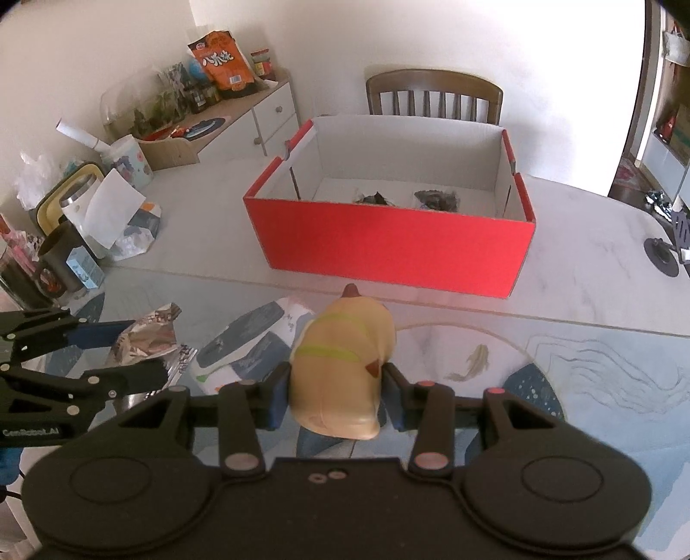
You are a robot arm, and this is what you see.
From the box at pixel <388, 250>, how far is point <326, 265>?
(A) 3 inches
(B) 1 inch
Answer: A
how about the tan toy at pixel <345, 358>, is it farther than 10 inches from the camera
(A) No
(B) Yes
Answer: A
Distance, point <550, 323> to the tan toy at pixel <345, 358>?
(A) 22 inches
(B) 46 inches
(C) 10 inches
(D) 5 inches
Answer: C
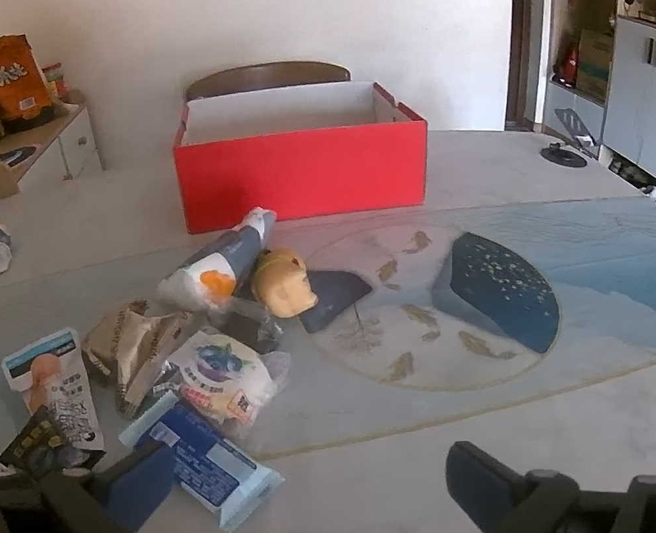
From the blue wrapper at pixel <205, 463>, how far is point <506, 292>?
(A) 19 inches
(B) 11 inches
(C) 7 inches
Answer: B
how about the blue wrapper at pixel <205, 463>, is it farther than 20 inches from the camera
(A) No
(B) Yes
Answer: A
Distance, point <599, 268> to point <284, 444>?
(A) 25 inches
(B) 8 inches
(C) 4 inches
(D) 14 inches
Answer: D
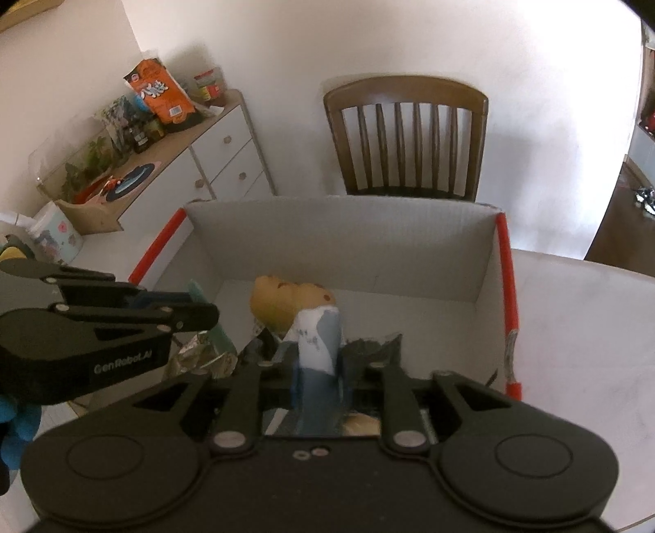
From the white drawer cabinet at pixel <221, 160>, how far is the crumpled silver wrapper at pixel <201, 356>?
(A) 27 inches
(B) 14 inches
Answer: A
how about the white drawer cabinet at pixel <221, 160>, is it farther than 70 inches from the camera
(A) Yes
(B) No
Answer: B
Distance, point <384, 324> to point <550, 160>?
(A) 7 inches
(B) 33 inches
(C) 20 inches
(D) 12 inches
Answer: B
